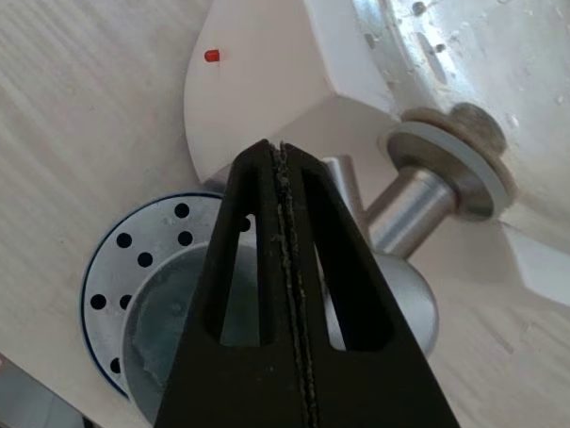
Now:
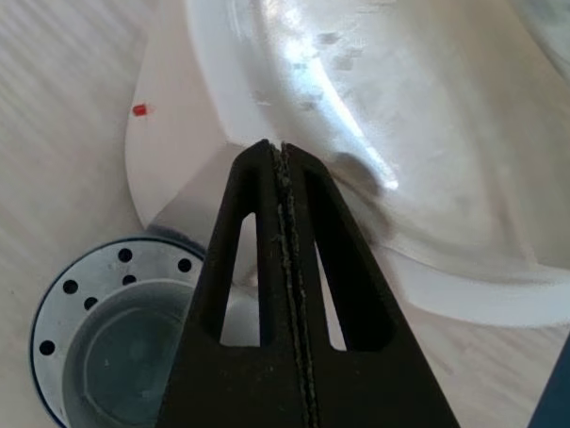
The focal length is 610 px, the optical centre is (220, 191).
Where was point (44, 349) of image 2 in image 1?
[95, 302]
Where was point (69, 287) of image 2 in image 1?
[122, 240]
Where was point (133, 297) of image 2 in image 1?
[192, 258]
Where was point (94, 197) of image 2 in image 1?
[149, 148]
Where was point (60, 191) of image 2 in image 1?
[114, 140]
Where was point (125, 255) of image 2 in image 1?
[182, 210]
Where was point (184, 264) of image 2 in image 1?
hidden
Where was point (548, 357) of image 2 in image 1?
out of view
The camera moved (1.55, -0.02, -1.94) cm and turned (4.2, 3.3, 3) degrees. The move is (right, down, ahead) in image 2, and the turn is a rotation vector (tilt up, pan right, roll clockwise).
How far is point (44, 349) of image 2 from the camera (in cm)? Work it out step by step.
Match in image 1: (95, 302)
Lens distortion: small
Corrected for the turn = (95, 302) rotated by (-4.2, -3.3, -3) degrees = (63, 358)
Parallax in x = 63 - 44 = 19 px
Pixels from centre = 63 - 220 = -157 px
Depth = (focal length * move right - pixels from centre * move ahead) / parallax = (610 * 1.55 - (-157) * (-1.94)) / 19 = (945.5 - 304.58) / 19 = 640.92 / 19 = 33.7 cm
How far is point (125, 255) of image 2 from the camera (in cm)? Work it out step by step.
Match in image 1: (182, 210)
Lens distortion: small
Corrected for the turn = (182, 210) rotated by (-4.2, -3.3, -3) degrees = (149, 258)
Parallax in x = 149 - 125 = 24 px
Pixels from centre = 149 - 220 = -71 px
Depth = (focal length * move right - pixels from centre * move ahead) / parallax = (610 * 1.55 - (-71) * (-1.94)) / 24 = (945.5 - 137.74) / 24 = 807.76 / 24 = 33.7 cm
